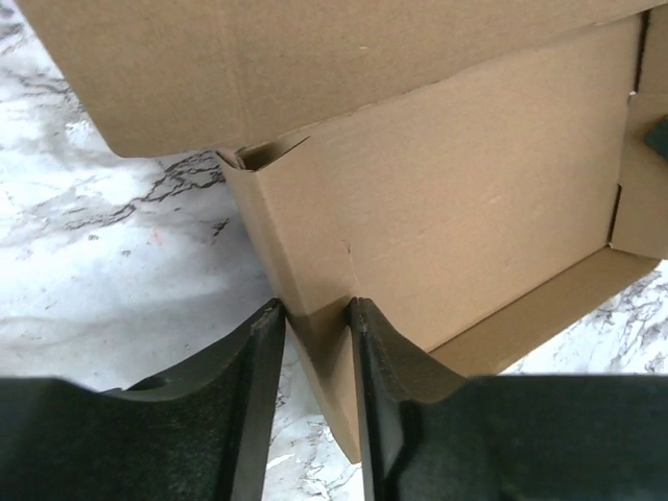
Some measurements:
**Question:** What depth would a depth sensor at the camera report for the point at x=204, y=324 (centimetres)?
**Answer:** ~15.6 centimetres

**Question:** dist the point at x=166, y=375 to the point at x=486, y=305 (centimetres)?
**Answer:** ~17.3 centimetres

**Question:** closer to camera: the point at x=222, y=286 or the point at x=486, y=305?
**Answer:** The point at x=222, y=286

